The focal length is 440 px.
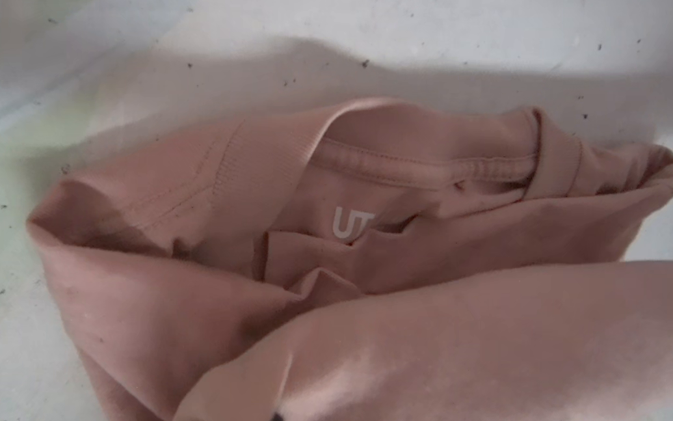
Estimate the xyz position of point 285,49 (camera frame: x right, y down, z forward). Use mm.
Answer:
(-18, -49, 140)

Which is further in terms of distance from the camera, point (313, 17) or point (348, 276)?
point (348, 276)

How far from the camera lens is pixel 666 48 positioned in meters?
0.243

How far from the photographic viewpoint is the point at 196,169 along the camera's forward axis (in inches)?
5.07

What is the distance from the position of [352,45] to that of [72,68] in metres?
0.090

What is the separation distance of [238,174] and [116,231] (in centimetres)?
4.1

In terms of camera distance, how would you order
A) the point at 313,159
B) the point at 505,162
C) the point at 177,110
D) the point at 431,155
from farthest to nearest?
the point at 505,162
the point at 431,155
the point at 313,159
the point at 177,110

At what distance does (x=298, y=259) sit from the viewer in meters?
0.158

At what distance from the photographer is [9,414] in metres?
0.131

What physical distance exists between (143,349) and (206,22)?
9.4cm

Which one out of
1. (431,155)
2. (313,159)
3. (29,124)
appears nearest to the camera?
(29,124)

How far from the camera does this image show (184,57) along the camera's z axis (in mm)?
124

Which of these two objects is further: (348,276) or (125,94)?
(348,276)

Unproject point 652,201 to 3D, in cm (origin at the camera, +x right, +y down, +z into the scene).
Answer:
(14.7, -0.5, 24.2)

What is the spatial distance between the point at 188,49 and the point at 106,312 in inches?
3.00

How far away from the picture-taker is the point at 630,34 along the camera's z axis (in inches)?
8.87

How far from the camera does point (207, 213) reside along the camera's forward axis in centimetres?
13.4

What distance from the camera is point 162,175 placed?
12.4 centimetres

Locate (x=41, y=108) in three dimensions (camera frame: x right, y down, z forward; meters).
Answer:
(-0.082, -0.026, 0.108)

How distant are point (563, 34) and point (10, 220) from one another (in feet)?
0.722

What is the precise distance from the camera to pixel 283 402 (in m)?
0.101

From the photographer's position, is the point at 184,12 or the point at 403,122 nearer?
the point at 184,12

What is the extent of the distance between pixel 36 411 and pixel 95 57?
11.3 centimetres
